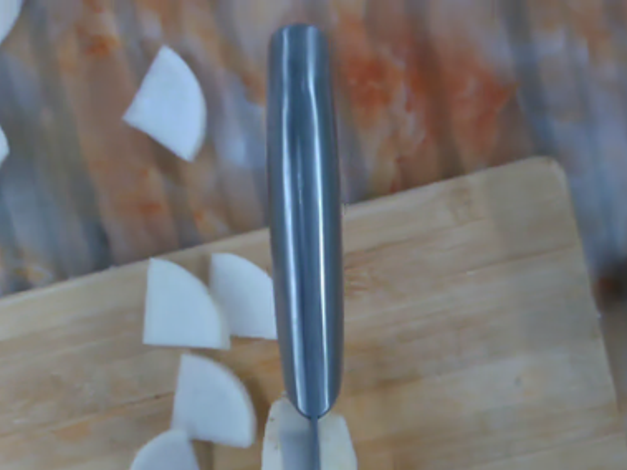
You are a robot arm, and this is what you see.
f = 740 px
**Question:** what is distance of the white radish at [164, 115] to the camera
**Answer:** About 32.7 cm from the camera.

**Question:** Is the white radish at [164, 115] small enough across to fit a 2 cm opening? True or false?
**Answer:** false

